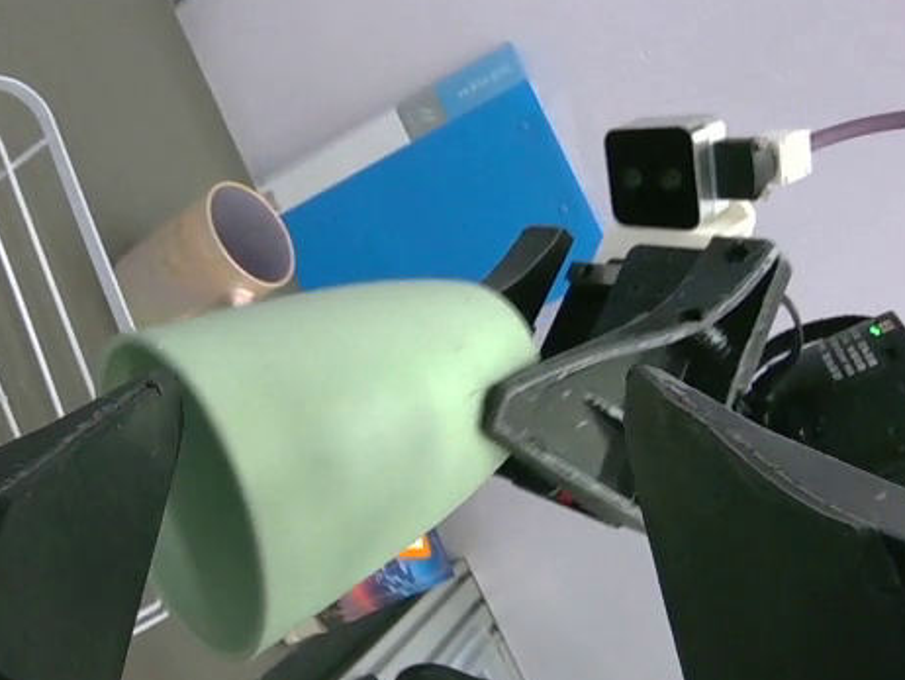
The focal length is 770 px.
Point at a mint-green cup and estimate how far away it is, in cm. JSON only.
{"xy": [333, 402], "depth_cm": 16.1}
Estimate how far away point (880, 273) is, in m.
0.61
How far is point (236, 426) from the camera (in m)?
0.14
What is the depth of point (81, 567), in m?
0.11
